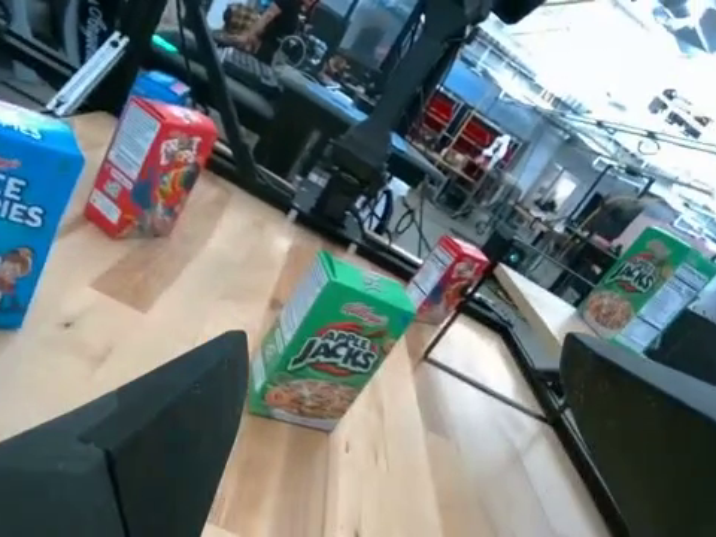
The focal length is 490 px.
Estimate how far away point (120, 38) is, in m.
0.657
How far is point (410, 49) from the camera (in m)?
0.693
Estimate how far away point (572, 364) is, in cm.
10.3
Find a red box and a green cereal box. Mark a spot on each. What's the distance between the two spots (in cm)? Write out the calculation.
Red box: pixel (166, 134), depth ≈ 40.4 cm
Green cereal box: pixel (342, 322), depth ≈ 32.1 cm
Gap in the image plane ≈ 21.2 cm
Depth gap = 40.4 - 32.1 = 8.3 cm
Straight-line distance = √(gap in the image plane² + depth gap²) = √(21.2² + 8.3²) = 22.8 cm
